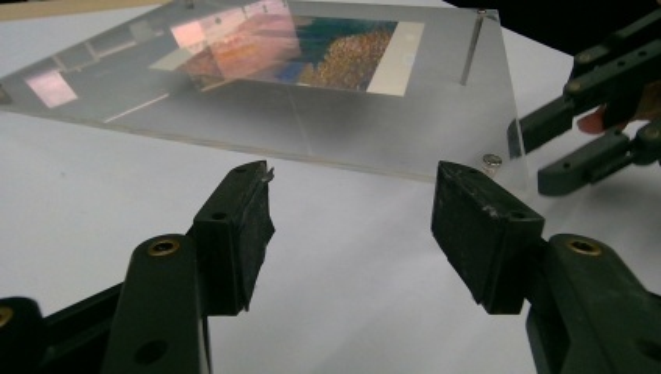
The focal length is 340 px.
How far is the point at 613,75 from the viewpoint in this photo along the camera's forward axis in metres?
0.176

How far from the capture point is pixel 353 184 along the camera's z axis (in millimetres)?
223

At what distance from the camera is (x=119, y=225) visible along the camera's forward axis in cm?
17.8

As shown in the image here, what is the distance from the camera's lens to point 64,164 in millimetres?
201

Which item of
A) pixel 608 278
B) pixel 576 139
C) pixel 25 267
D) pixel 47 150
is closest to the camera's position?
pixel 608 278

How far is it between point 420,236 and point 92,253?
0.174m

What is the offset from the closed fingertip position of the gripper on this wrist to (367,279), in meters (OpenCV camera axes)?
(0.009, 0.046, 0.064)

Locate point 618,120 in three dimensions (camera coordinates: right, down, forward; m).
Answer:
(0.172, -0.040, 0.201)

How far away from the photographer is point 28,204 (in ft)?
0.587

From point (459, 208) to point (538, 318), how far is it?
0.031 m

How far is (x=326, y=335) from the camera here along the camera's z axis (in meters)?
0.154

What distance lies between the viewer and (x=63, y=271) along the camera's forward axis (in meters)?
0.157

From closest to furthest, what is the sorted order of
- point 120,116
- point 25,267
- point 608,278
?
point 608,278 → point 25,267 → point 120,116

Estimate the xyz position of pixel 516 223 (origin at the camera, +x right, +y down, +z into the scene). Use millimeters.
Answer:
(40, 8, 72)

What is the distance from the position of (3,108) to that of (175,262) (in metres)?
0.257

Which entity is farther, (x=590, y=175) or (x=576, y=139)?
(x=576, y=139)

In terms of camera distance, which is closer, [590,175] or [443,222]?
[443,222]

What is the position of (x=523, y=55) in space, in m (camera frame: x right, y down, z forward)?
(0.244, -0.167, 0.426)

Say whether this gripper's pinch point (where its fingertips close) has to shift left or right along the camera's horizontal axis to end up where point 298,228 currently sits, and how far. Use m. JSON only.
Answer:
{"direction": "left", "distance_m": 0.028}

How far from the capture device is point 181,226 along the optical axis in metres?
0.183

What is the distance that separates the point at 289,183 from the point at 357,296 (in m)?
0.084

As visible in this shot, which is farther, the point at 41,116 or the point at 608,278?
the point at 41,116

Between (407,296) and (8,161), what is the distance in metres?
0.241

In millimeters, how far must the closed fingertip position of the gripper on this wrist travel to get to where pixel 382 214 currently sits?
101

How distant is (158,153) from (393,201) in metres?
0.155

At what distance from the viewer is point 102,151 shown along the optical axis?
0.213 meters

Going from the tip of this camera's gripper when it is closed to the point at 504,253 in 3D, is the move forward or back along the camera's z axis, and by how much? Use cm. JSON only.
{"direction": "back", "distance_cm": 3.8}
